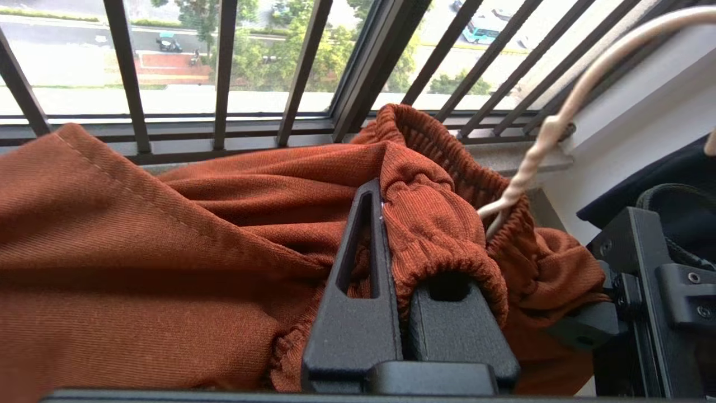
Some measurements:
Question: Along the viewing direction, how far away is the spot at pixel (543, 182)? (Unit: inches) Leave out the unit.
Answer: 55.3

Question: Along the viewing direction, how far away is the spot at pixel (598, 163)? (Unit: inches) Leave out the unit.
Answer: 47.5

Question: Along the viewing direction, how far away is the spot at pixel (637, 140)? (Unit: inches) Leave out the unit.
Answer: 43.0

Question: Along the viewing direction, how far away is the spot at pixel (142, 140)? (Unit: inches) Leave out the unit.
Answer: 27.9

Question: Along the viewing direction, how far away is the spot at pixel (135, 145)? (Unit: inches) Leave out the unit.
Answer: 27.8

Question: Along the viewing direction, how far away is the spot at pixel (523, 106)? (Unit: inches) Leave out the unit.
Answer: 43.4

